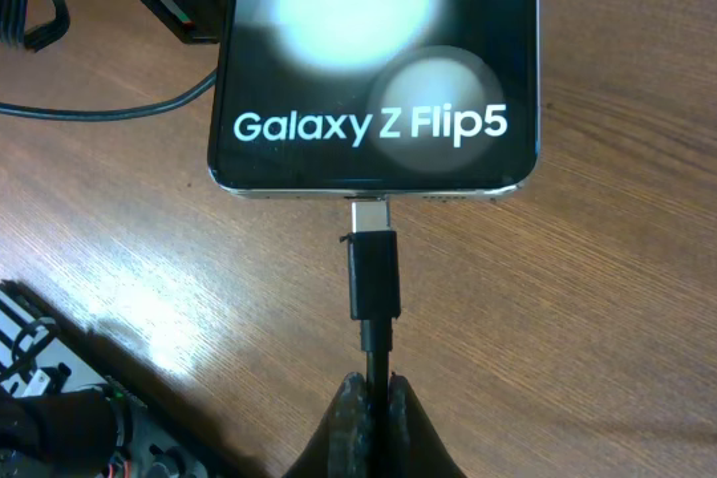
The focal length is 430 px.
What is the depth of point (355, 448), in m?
0.062
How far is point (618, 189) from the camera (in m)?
0.291
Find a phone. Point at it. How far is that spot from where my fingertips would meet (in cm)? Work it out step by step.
Where the fingertips would meet: at (381, 395), depth ≈ 9.5 cm
Phone: at (379, 90), depth ≈ 8.4 cm
Ahead = object depth − fingertip depth = 8.4 − 9.5 = -1.1 cm
Right of the fingertips ≈ -0.1 cm
Down from the fingertips ≈ -6.3 cm
Total distance = √(ahead² + right² + down²) = √((-1.1)² + (-0.1)² + (-6.3)²) = 6.4 cm
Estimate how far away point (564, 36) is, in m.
0.327
